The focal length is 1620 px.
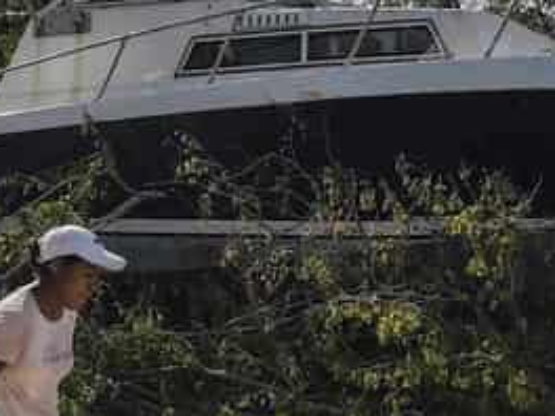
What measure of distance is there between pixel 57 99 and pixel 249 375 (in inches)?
135

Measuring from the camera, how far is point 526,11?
10073 millimetres

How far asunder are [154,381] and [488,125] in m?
2.18

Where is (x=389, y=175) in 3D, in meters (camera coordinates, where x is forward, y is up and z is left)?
(8.71, 0.17, -0.59)

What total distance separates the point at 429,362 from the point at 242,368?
1.05m

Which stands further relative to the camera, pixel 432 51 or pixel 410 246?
pixel 432 51

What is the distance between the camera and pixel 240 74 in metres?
9.47

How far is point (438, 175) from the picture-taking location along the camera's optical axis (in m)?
8.59

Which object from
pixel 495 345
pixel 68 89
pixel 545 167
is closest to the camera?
pixel 495 345

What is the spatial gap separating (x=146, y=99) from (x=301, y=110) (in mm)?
971

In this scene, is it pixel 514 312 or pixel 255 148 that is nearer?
pixel 514 312

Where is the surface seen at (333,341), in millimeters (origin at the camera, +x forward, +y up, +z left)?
(7420, -603, -248)

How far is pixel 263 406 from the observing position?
7504mm

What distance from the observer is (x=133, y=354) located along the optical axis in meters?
7.65

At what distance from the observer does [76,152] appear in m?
9.42

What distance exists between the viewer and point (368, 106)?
8.55m

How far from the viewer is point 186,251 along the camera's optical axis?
30.2 feet

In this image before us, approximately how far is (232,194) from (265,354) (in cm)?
124

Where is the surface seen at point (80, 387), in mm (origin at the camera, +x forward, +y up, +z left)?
(7317, -816, 887)

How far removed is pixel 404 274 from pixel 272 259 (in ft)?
2.07

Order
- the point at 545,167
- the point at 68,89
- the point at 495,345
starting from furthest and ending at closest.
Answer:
1. the point at 68,89
2. the point at 545,167
3. the point at 495,345

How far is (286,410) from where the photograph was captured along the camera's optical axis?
729 centimetres
